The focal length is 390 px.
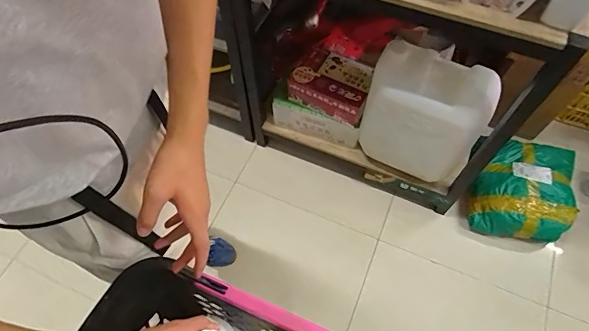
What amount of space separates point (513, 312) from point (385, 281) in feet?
1.34

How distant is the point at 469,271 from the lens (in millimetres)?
1323

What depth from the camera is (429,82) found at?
1036mm

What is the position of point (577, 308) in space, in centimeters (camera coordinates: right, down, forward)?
(88.4, 44.6, 121.3)

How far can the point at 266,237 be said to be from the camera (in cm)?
145.0

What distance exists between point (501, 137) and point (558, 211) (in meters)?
0.33

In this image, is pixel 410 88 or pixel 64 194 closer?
pixel 64 194

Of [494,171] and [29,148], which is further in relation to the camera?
[494,171]

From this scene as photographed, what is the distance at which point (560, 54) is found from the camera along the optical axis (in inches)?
31.67

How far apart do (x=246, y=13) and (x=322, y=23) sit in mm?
444

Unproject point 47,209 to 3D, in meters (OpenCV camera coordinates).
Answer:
(-0.283, 0.050, 0.445)

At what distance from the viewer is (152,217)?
0.45m

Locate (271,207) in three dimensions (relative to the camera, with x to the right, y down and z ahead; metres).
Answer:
(-0.089, 0.160, 1.490)

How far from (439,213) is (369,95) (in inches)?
21.00

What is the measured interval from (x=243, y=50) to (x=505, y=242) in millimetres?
1086

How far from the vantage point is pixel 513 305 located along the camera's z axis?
4.144 feet

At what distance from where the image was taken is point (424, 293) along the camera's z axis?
132.3cm

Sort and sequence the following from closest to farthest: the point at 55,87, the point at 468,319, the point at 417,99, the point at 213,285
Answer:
the point at 55,87, the point at 213,285, the point at 417,99, the point at 468,319

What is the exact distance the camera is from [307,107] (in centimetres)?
133.6

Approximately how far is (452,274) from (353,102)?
68.2 centimetres

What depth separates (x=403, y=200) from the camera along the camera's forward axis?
143.8 centimetres

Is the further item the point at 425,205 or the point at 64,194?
the point at 425,205

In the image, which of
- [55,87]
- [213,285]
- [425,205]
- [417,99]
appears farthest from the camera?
[425,205]
